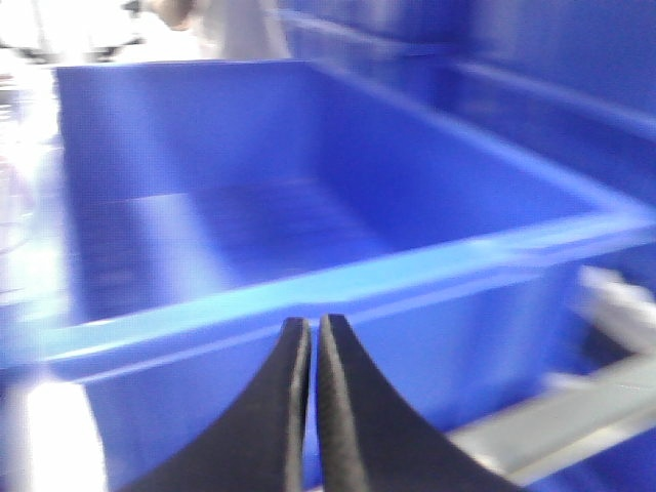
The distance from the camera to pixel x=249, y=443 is 68 mm.
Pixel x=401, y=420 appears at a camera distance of 75 mm.
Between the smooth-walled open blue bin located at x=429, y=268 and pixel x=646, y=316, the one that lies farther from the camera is pixel x=646, y=316.
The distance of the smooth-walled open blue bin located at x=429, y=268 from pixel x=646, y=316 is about 315 mm.
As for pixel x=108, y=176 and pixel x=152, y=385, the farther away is pixel x=108, y=176.
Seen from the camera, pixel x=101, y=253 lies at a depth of 521 mm.
